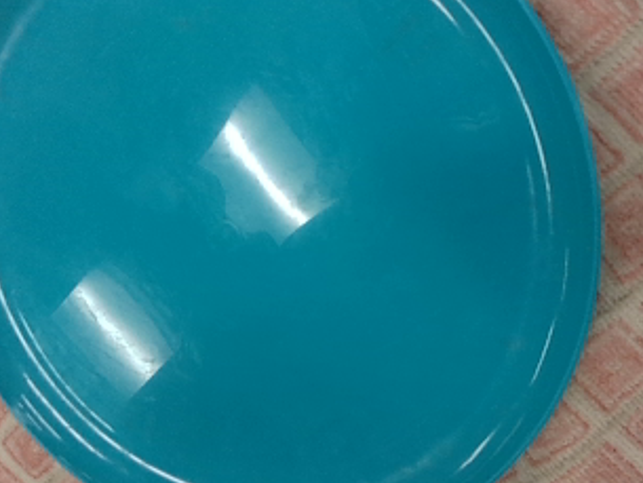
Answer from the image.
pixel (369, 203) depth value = 152 mm
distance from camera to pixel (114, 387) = 187 mm
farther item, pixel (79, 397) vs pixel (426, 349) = pixel (79, 397)
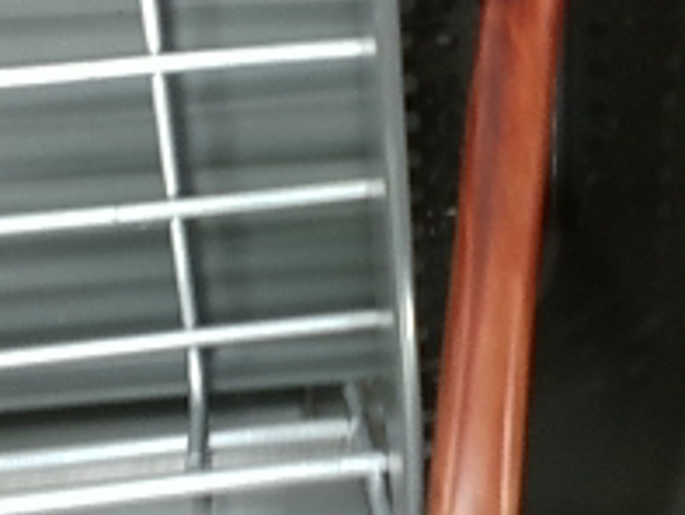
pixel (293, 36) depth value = 220 mm
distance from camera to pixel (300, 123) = 228 mm
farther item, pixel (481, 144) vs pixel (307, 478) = pixel (307, 478)
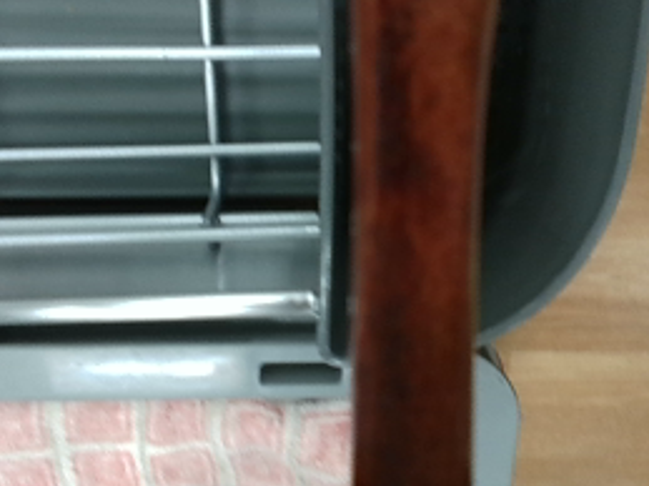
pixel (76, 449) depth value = 220 mm
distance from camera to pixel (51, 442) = 218 mm
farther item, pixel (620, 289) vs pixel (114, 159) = pixel (620, 289)
